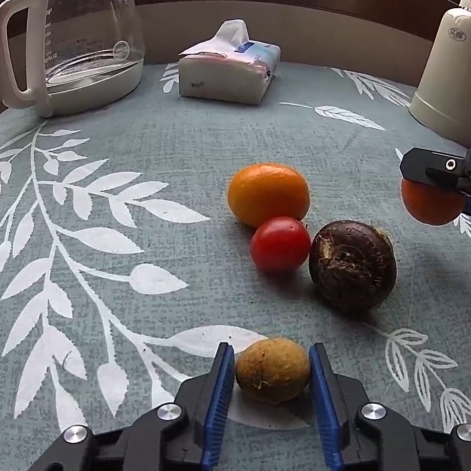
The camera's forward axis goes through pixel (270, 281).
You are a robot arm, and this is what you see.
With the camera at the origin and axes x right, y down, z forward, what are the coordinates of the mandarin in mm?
(0, -41, 158)
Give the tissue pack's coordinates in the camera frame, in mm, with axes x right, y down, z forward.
(-41, -205, 265)
